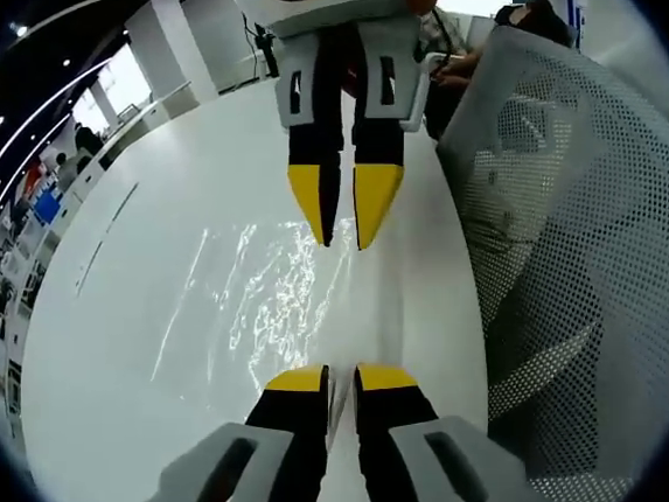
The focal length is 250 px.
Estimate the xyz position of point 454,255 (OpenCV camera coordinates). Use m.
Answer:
(0.093, 0.003, 0.175)

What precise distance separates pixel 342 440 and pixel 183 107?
4267mm

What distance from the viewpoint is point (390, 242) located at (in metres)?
0.195

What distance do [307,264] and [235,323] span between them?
0.253 ft

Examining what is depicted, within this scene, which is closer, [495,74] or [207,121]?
[495,74]

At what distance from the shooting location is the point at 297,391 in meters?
0.082

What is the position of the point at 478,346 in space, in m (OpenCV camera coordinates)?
(0.094, 0.063, 0.134)

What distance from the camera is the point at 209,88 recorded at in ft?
10.024

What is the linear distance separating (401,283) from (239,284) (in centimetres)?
13.4

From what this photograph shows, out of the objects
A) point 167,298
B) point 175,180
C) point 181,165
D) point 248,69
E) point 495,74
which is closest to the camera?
point 495,74

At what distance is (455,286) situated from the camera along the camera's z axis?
0.161 meters

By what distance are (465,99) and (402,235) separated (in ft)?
0.557

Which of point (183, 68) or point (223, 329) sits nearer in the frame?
point (223, 329)

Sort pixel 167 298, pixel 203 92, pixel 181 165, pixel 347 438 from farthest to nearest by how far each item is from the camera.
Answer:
pixel 203 92 > pixel 181 165 > pixel 167 298 > pixel 347 438

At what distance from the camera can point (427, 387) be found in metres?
0.128

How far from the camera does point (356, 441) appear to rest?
0.117 m

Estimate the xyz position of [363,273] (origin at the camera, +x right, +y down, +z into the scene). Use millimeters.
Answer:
(22, 17, 184)

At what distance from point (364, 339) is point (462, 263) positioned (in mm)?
93

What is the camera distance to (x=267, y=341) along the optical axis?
0.168 meters

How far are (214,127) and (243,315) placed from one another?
486 millimetres

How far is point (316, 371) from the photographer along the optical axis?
0.099 metres

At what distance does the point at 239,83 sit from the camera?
3.541 metres
